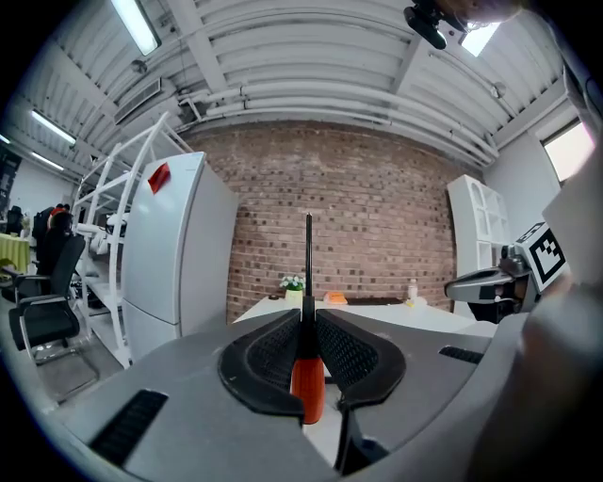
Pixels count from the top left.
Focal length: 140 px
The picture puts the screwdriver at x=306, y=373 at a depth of 91 mm.
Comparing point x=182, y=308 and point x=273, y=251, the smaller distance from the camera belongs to point x=182, y=308.
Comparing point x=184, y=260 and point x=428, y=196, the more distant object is point x=428, y=196.
